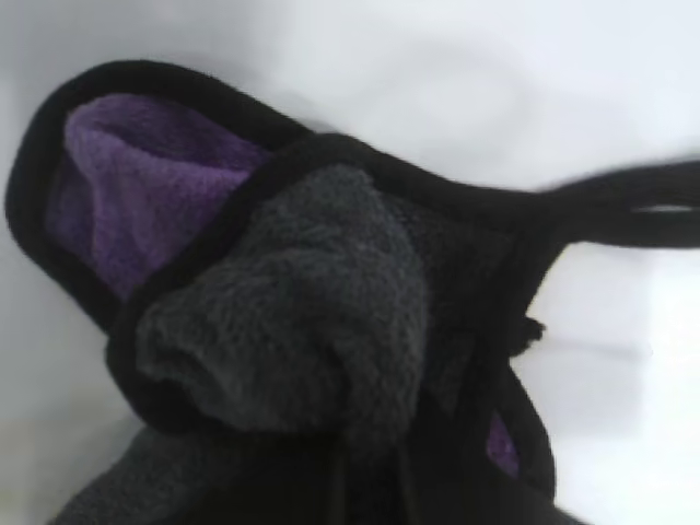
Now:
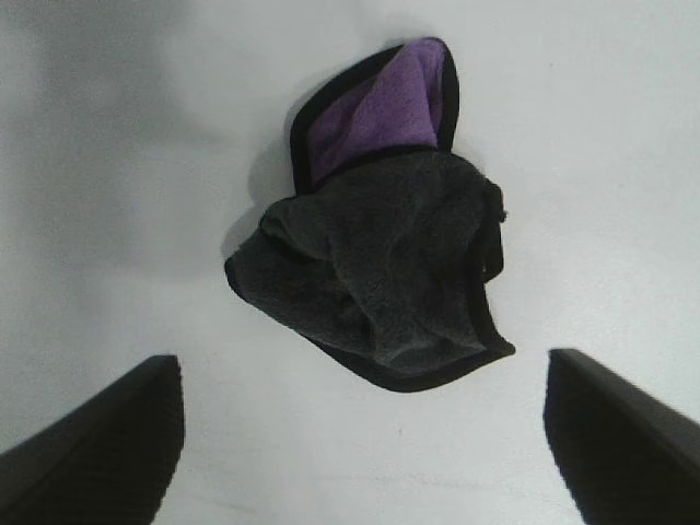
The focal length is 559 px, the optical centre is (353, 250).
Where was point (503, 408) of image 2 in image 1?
out of view
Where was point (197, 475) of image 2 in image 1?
out of view
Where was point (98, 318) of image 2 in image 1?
out of view
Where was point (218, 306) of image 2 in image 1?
out of view
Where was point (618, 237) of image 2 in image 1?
out of view
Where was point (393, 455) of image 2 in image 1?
out of view
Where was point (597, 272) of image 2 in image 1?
out of view
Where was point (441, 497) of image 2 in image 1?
out of view
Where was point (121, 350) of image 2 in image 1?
out of view
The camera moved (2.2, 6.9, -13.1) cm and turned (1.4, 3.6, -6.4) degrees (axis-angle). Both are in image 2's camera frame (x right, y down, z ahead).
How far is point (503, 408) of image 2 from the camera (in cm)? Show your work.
Same point in image 1: out of view, so can't triangulate
Depth ≈ 25.9 cm
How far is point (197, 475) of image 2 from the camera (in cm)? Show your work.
Same point in image 1: out of view, so can't triangulate
Depth ≈ 26.9 cm
